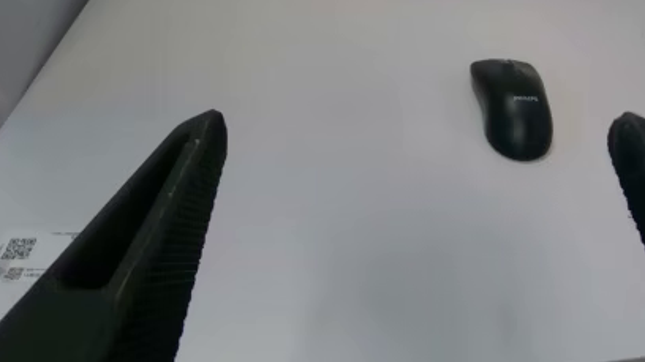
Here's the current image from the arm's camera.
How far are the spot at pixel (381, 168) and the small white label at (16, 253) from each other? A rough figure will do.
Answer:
Going straight from the spot at pixel (381, 168) to the small white label at (16, 253) covers 25 cm.
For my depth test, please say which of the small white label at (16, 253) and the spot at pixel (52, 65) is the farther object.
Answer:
Between the small white label at (16, 253) and the spot at pixel (52, 65), the one lying at greater depth is the spot at pixel (52, 65).
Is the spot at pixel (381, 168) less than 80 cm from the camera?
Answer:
yes
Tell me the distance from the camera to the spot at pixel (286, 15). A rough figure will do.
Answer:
The depth of the spot at pixel (286, 15) is 53 cm.
